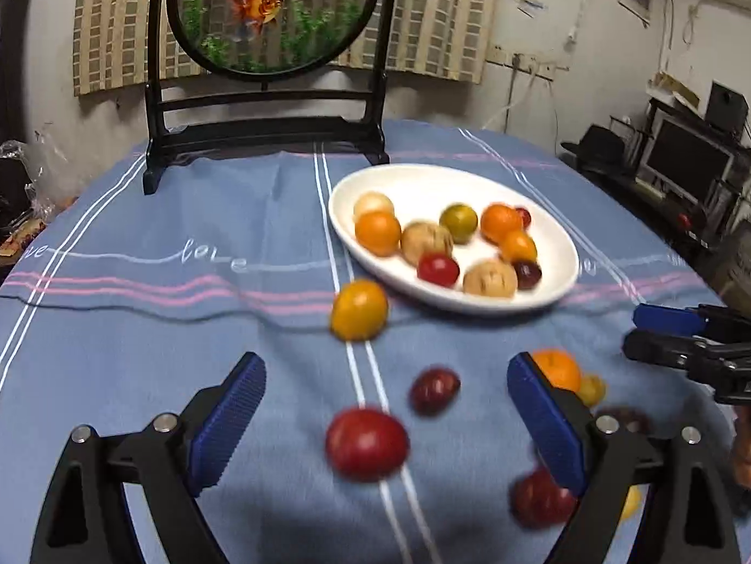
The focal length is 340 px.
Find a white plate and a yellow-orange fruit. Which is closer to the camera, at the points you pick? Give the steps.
White plate: at (548, 293), depth ≈ 24.4 cm
Yellow-orange fruit: at (358, 311), depth ≈ 21.7 cm
Compare the depths: 21.7 < 24.4
Closer: yellow-orange fruit
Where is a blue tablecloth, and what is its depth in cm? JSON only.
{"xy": [114, 353], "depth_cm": 17.2}
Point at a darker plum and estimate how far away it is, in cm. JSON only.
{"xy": [434, 389], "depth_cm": 18.0}
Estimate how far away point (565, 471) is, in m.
0.063
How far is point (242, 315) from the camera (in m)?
0.218
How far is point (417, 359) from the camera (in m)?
0.222
